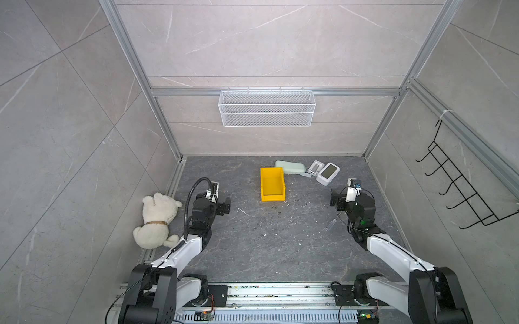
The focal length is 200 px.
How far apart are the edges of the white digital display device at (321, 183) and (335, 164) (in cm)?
15.6
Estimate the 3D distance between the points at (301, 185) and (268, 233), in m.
0.33
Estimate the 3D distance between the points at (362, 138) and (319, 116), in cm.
33.5
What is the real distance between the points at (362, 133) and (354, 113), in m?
0.17
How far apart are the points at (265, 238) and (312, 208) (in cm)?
28.2
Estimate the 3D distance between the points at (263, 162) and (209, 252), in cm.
58.7
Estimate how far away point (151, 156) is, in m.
0.99
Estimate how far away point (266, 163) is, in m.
1.20
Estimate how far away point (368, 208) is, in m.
0.64
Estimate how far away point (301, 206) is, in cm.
100.7
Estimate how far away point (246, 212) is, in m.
0.98
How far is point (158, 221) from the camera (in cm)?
87.1
